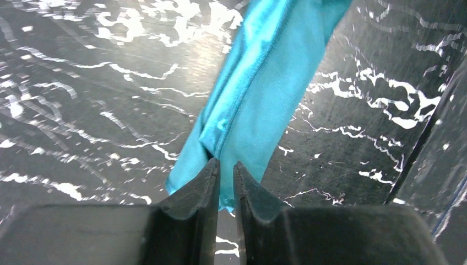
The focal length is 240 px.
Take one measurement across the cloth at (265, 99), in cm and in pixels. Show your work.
True size: about 8.1 cm
Edges: (218, 76), (292, 113)
Apparent size = sqrt((292 - 218)^2 + (113 - 76)^2) = 83 px
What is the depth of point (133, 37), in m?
0.23
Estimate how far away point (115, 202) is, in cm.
26.9
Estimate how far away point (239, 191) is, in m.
0.10
